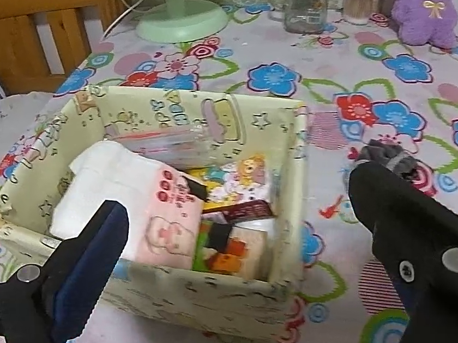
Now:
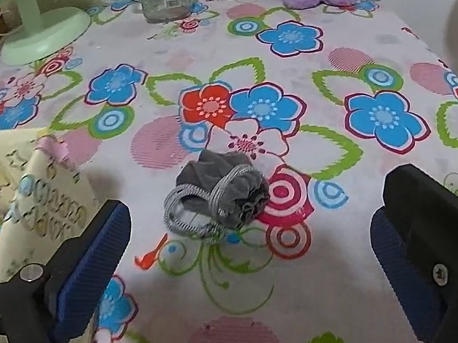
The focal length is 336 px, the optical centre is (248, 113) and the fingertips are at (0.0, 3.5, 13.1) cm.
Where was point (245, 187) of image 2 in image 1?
[409, 166]
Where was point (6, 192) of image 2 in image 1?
[229, 145]
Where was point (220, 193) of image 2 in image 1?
[392, 167]
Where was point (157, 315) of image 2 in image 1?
[340, 250]
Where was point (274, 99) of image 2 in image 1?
[404, 113]
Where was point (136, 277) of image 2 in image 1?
[321, 223]
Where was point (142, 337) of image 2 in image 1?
[329, 265]
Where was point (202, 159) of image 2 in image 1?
[372, 145]
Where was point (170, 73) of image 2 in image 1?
[321, 78]
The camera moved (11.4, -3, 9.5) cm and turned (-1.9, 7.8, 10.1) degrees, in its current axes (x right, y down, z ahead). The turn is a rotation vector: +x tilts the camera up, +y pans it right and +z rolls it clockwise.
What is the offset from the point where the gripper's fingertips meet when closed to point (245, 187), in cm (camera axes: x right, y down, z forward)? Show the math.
Same point in image 1: (409, 166)
Lens distortion: too large to triangulate
Depth: about 20.0 cm
Right of the camera = (x - centre x) * depth / focal length = (245 - 248) * 20.0 / 336 = -0.2 cm
Down from the camera = (y - centre y) * depth / focal length = (187 - 113) * 20.0 / 336 = 4.4 cm
Offset = (right, down, depth) - fingertips = (-0.2, 4.4, 20.0) - (0.0, 3.5, 13.1) = (-0.2, 0.9, 6.9) cm
Between the fingers? no
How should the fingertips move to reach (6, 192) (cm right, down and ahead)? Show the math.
Same point in image 1: (229, 145)
Lens distortion: too large to triangulate
Depth: about 18.1 cm
Right of the camera: about -16.5 cm
Down from the camera: about 5.4 cm
Offset = (right, down, depth) - fingertips = (-16.5, 5.4, 18.1) - (0.0, 3.5, 13.1) = (-16.5, 1.9, 5.0) cm
Between the fingers? no
